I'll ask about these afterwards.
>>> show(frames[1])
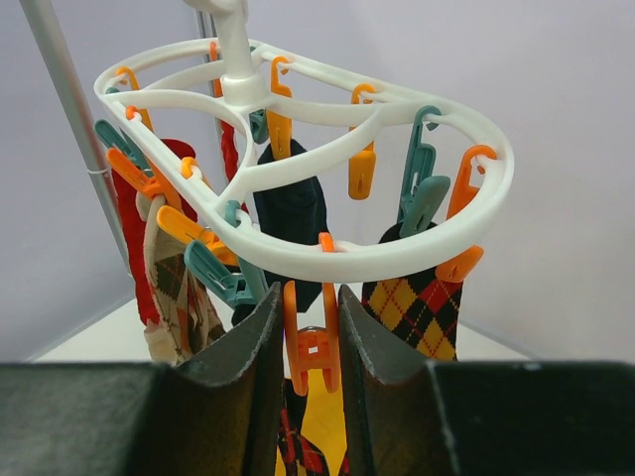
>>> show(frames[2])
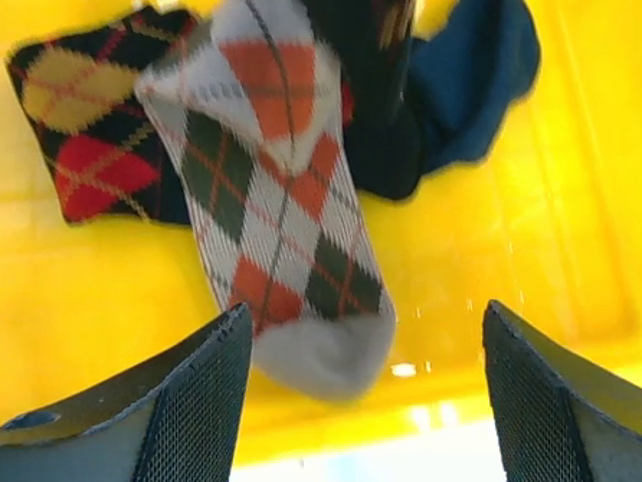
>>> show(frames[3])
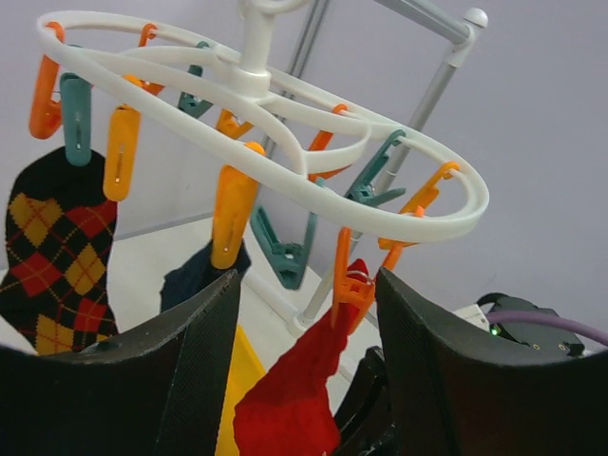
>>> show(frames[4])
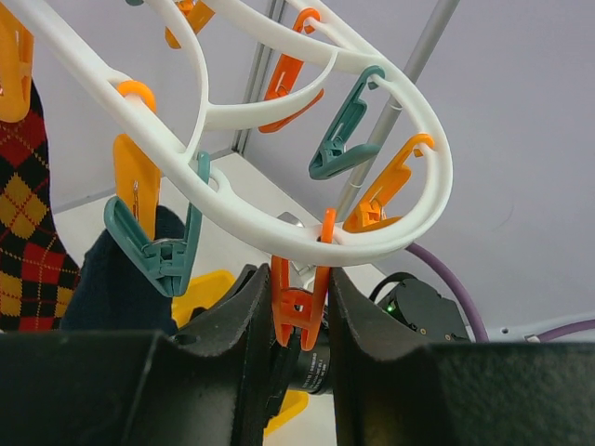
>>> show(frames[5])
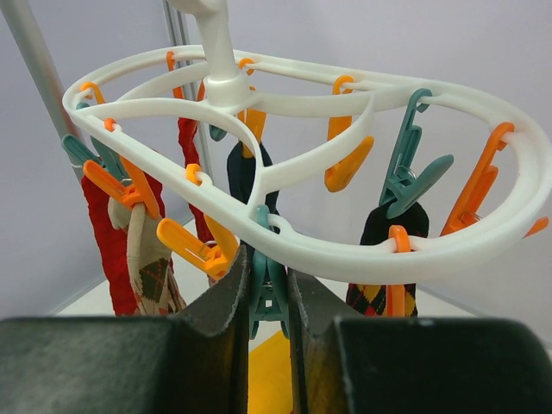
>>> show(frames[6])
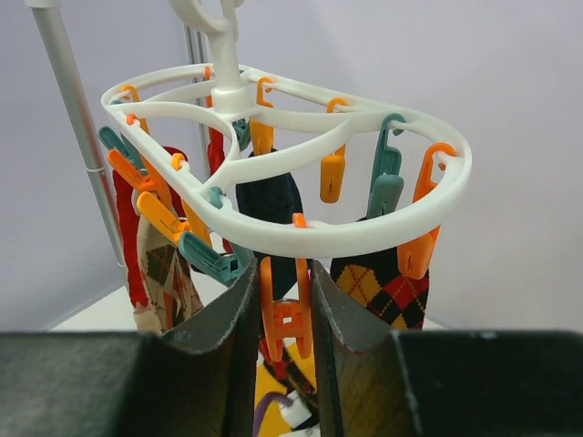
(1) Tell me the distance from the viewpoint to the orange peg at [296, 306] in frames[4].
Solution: Approximately 0.146 m.
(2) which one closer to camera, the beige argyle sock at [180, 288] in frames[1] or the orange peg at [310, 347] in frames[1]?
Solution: It's the orange peg.
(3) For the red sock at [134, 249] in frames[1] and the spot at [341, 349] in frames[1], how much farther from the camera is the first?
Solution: About 0.149 m further away.
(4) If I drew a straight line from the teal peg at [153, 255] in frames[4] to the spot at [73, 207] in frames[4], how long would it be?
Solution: Around 0.634 m.
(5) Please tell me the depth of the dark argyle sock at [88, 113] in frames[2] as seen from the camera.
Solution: 0.234 m.
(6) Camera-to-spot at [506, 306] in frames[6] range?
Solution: Looks like 0.614 m.
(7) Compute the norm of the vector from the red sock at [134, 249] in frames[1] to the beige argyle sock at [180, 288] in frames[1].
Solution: approx 0.057 m
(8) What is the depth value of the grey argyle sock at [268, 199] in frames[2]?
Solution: 0.248 m.
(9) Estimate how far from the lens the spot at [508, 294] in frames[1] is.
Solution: 0.647 m.
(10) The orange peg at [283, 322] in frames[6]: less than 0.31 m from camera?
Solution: Yes
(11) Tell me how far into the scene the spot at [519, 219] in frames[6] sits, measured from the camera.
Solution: 0.539 m from the camera.
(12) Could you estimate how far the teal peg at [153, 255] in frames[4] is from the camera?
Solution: 0.135 m or so.
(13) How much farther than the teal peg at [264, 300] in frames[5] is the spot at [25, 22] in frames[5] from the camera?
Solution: 0.140 m more distance.
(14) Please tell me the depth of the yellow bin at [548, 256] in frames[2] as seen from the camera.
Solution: Somewhere near 0.276 m.
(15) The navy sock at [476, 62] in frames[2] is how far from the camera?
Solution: It's 0.278 m away.
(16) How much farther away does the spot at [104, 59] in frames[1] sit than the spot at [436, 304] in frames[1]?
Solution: I'd say 0.441 m.
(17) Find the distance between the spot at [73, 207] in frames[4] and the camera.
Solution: 0.655 m.
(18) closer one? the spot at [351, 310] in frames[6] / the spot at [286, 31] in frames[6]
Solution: It's the spot at [351, 310] in frames[6].
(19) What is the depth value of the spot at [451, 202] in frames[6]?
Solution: The depth is 0.145 m.
